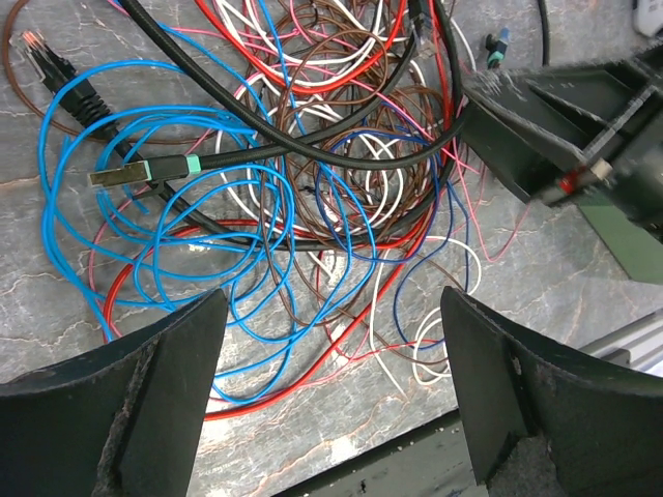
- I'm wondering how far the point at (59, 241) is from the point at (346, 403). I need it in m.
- 0.185 meters
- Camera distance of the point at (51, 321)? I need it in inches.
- 6.6 inches
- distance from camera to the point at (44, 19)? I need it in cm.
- 16.0 centimeters
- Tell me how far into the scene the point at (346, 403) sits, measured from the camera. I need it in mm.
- 262 millimeters
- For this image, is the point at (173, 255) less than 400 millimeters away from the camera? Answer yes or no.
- yes
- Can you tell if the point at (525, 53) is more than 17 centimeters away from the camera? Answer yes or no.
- yes
